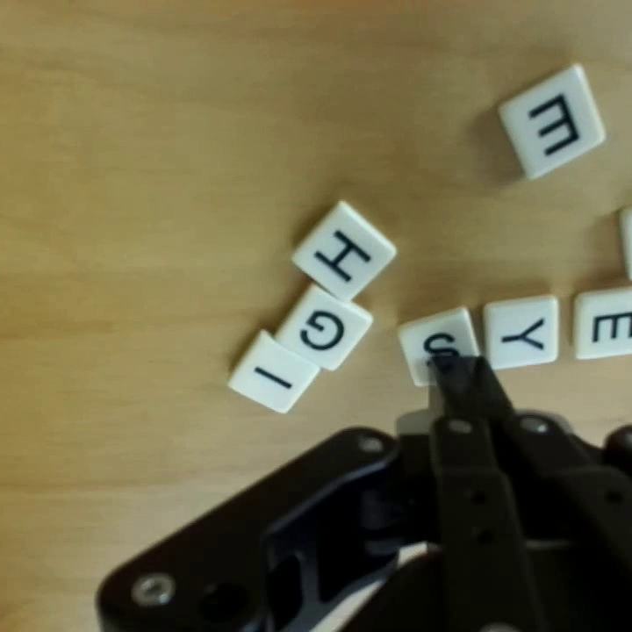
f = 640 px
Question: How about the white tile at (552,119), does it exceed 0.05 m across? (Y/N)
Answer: N

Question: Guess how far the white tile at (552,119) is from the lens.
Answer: 0.14 m

